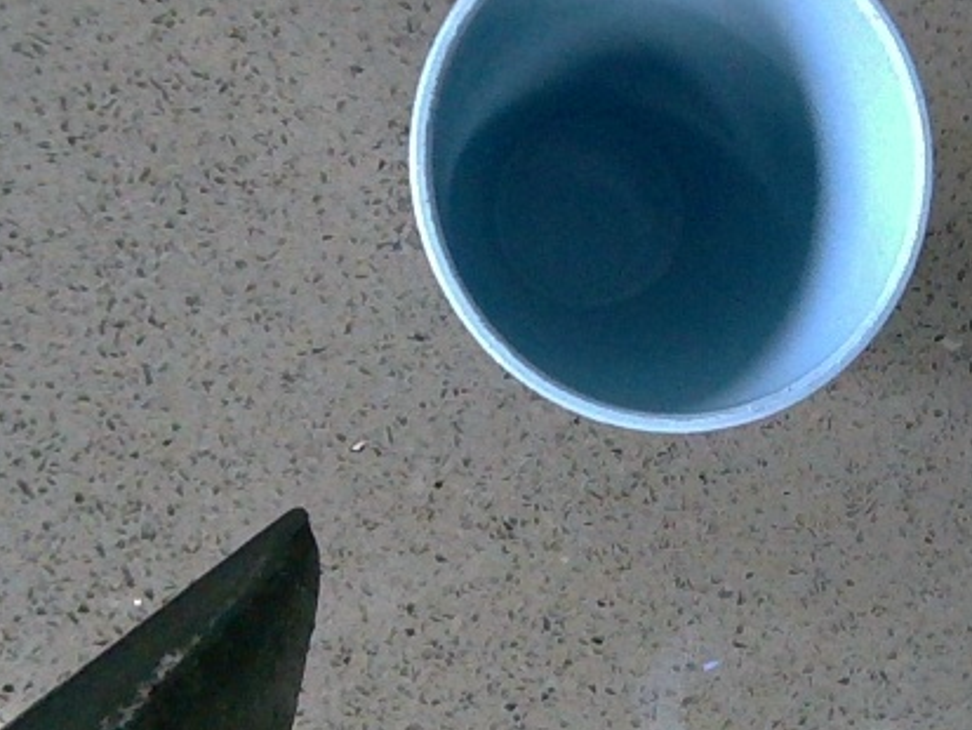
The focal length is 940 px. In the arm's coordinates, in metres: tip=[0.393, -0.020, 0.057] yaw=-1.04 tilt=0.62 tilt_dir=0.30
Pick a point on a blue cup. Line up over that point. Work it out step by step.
Blue cup: pixel (674, 168)
Spot straight below the gripper: (552, 469)
Offset right in the picture ≈ 0.028 m
Offset up in the picture ≈ 0.079 m
Picture right, in the arm's axes = (cos(yaw), sin(yaw)) = (cos(-1.04), sin(-1.04)) = (0.506, -0.862)
Picture up, in the arm's axes = (-sin(yaw), cos(yaw)) = (0.862, 0.506)
Move = offset right * picture right + offset up * picture up = 0.028 * (0.506, -0.862) + 0.079 * (0.862, 0.506) = (0.082, 0.016) m
New position = tip + move = (0.393, -0.020) + (0.082, 0.016) = (0.475, -0.004) m
Distance to move = sqrt(0.082^2 + 0.016^2) = 0.084 m
Already lined up (within 0.02 m)? 0.084 >= 0.02, so no
